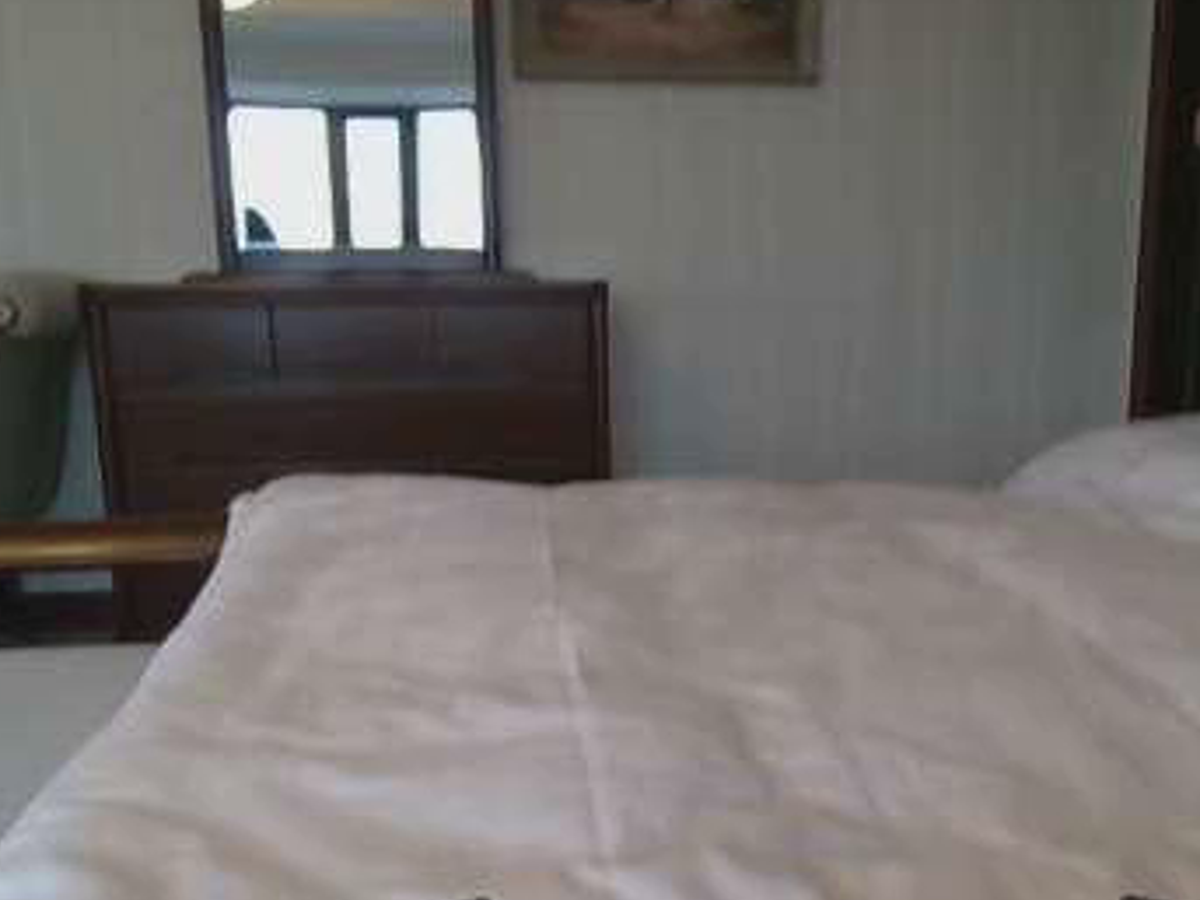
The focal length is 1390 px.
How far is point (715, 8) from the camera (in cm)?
356.0
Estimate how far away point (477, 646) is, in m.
0.967
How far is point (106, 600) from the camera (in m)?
3.261
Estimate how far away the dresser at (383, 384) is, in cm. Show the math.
Real size ≈ 113.1 cm
Opposite edges: (97, 400), (607, 373)
Size in pixels = sqrt((607 - 97)^2 + (400 - 373)^2) = 511 px
Depth = focal length * real size / size in pixels = 1390 * 113.1 / 511 = 307.6 cm
